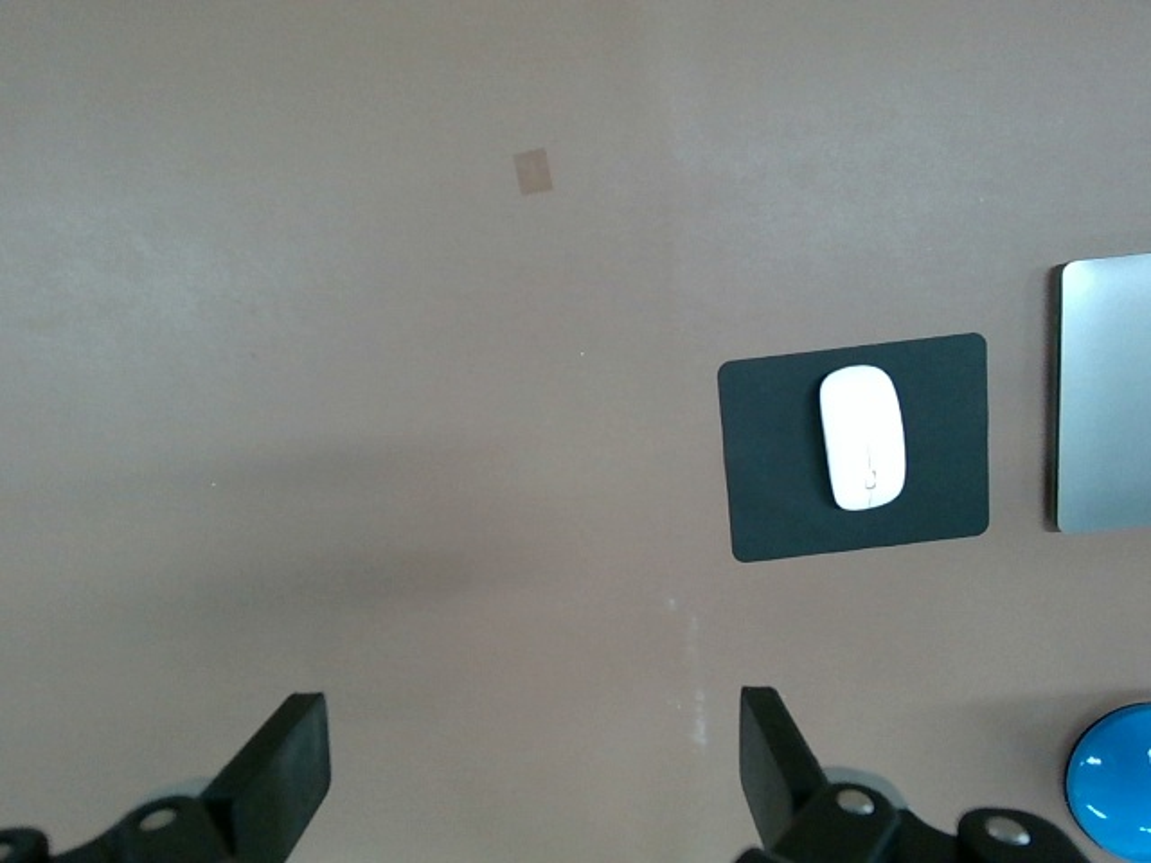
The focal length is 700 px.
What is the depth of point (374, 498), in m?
0.551
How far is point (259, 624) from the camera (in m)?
0.571
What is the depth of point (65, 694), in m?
0.583
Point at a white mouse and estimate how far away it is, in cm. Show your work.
Position in the image: (860, 414)
Opposite edges: (854, 365), (873, 508)
Size in pixels = sqrt((873 - 854)^2 + (508 - 365)^2) = 144 px
Real size: about 11.1 cm
Distance = focal length * real size / size in pixels = 700 * 11.1 / 144 = 54.0 cm
